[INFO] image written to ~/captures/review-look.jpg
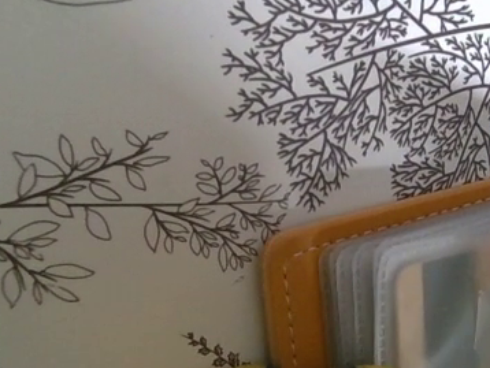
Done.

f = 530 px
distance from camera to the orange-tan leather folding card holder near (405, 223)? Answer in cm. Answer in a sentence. The depth is 9.7 cm.
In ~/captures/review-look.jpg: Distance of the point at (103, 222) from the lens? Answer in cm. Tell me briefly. Close to 7.9 cm.
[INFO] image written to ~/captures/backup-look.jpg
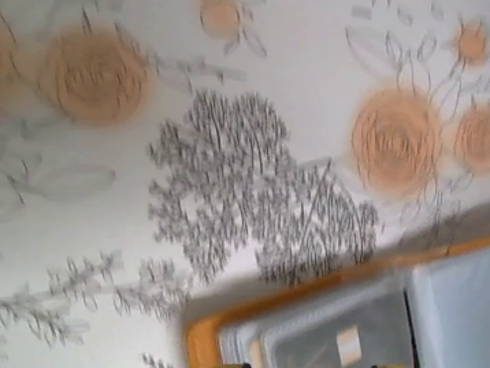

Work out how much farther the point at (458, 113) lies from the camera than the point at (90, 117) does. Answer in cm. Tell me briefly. Roughly 4.5 cm.
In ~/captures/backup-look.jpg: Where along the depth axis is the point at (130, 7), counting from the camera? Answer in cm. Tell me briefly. 16.0 cm, roughly.
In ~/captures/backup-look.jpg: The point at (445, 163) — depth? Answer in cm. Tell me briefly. Estimated at 20.1 cm.
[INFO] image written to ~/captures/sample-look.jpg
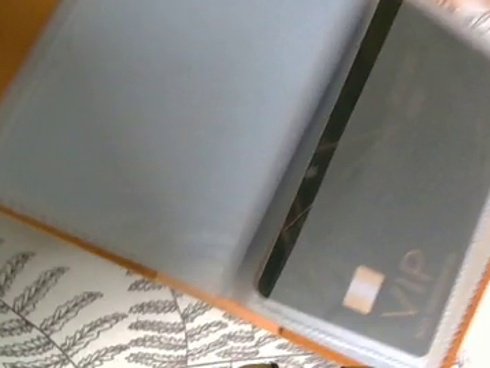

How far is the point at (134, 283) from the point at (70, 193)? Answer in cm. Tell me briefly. Close to 3.3 cm.
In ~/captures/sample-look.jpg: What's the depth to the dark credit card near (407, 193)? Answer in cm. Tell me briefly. Estimated at 13.8 cm.
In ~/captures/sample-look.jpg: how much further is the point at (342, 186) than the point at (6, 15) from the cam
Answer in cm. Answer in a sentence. The point at (342, 186) is 2.6 cm farther back.
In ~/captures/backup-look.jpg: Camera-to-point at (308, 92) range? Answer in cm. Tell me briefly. Approximately 18.0 cm.
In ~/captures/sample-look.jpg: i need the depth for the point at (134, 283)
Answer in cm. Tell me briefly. Looks like 13.2 cm.
